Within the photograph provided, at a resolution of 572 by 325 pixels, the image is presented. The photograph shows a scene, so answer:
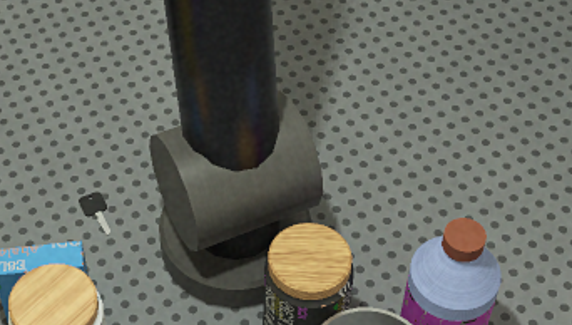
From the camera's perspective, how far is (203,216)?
35.45 inches

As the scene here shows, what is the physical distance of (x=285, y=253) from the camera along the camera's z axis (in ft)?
2.916

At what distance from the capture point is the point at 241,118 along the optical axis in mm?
871

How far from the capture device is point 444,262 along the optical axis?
871mm

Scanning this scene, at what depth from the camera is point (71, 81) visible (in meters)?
1.157

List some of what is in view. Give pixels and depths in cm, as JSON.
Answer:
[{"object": "jar", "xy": [303, 288], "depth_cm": 87.1}]

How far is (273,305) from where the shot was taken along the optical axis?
0.905 m

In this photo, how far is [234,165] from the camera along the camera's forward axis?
900 mm

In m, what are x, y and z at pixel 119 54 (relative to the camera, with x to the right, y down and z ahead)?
(-0.168, -0.109, 1.182)

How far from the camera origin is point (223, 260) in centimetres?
98.7

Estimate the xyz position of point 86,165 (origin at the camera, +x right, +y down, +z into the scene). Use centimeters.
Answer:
(-18.7, 0.2, 109.1)
